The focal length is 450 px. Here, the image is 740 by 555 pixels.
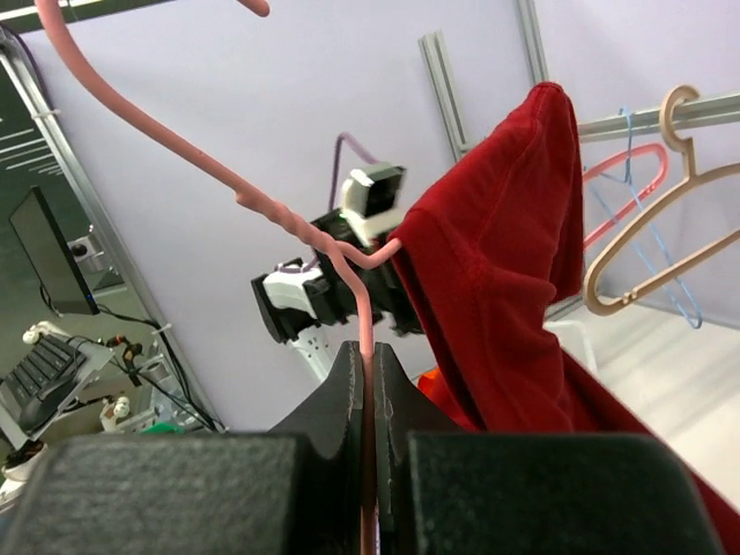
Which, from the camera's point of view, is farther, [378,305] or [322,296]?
[322,296]

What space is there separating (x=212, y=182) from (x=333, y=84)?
30.9 centimetres

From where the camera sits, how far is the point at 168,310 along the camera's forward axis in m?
0.901

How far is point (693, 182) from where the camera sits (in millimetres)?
572

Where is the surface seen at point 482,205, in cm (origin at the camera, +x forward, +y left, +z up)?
(18.6, -4.4, 3.2)

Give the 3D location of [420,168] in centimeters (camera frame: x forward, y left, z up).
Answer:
(99.8, -10.0, 25.2)

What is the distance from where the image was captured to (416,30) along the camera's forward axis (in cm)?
93.4

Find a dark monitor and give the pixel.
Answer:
[47,253]

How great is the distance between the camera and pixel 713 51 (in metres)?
0.764

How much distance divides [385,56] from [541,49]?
1.374ft

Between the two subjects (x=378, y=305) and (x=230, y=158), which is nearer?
(x=378, y=305)

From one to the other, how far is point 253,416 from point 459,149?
74.4 centimetres

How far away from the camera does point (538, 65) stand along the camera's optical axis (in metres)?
1.083

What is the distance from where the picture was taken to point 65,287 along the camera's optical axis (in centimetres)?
73.0

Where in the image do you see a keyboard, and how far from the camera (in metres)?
(41,371), 0.852 metres

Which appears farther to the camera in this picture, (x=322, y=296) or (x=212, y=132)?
(x=212, y=132)

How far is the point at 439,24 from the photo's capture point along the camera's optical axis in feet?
3.115

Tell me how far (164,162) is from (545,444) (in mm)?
938

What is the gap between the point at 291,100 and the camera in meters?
0.886
